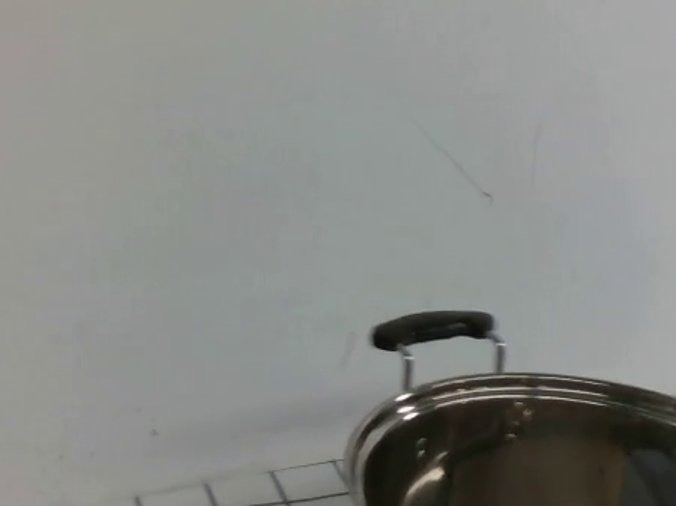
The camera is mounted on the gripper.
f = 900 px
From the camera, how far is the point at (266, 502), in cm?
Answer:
60.8 cm.
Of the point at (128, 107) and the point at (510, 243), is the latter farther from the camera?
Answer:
Yes.
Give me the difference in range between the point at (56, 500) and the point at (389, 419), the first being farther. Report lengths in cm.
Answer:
11.8 cm.
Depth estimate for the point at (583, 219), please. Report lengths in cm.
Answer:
70.5 cm.
